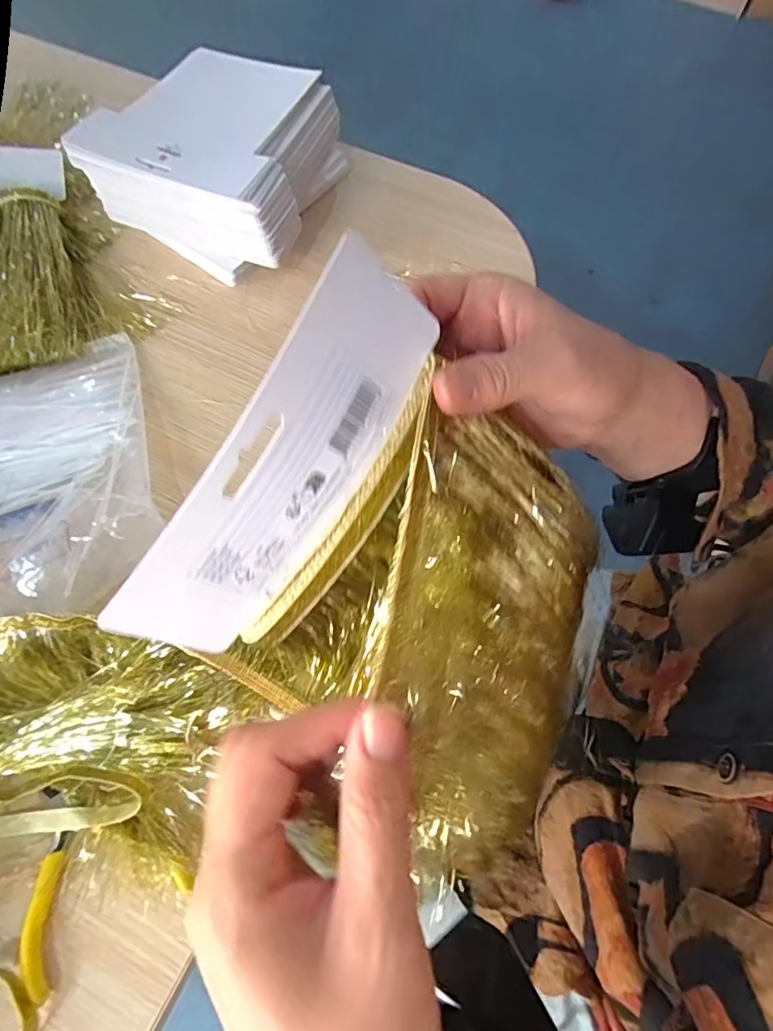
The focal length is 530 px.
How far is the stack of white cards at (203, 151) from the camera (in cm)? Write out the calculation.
Edges: (111, 220), (329, 86)
Real span ≈ 23.1 cm
Span in the image = √((329 - 111)² + (220 - 86)²) = 256 px
Distance from the camera = focal length · real span / span in the image = 530 · 23.1 / 256 = 47.8 cm
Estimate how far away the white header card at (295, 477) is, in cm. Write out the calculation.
Edges: (407, 287), (176, 647)
Real span ≈ 15.7 cm
Span in the image = √((407 - 176)² + (647 - 287)²) = 428 px
Distance from the camera = focal length · real span / span in the image = 530 · 15.7 / 428 = 19.4 cm
